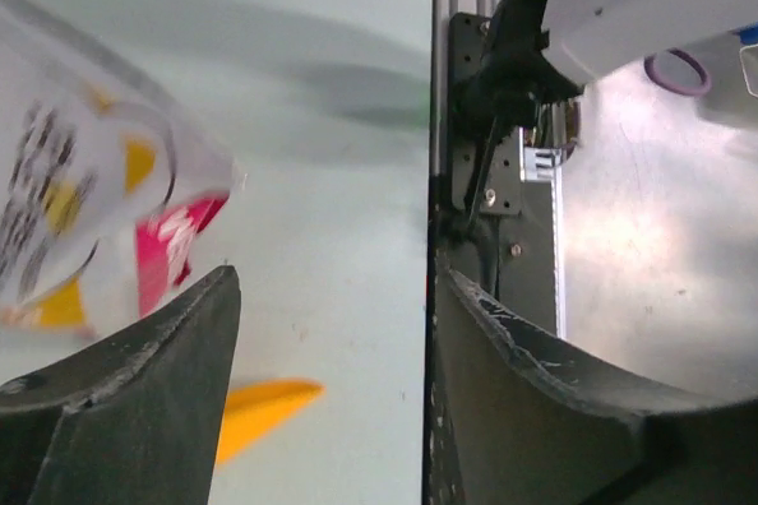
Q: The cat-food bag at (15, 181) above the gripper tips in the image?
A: Yes.
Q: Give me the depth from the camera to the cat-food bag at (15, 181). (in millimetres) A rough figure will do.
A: 244 millimetres.
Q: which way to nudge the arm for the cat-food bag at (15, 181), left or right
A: Left.
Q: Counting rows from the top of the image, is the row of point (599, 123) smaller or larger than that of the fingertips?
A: Smaller.
